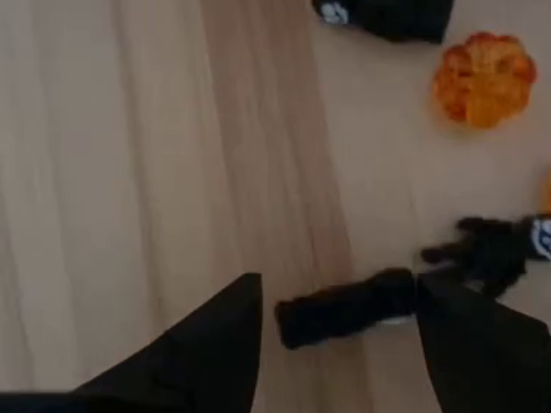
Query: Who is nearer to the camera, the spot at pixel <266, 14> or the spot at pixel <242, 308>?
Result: The spot at pixel <242, 308>.
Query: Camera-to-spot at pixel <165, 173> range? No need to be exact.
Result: 12 centimetres.
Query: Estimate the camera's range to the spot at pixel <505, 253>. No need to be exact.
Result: 11 centimetres.
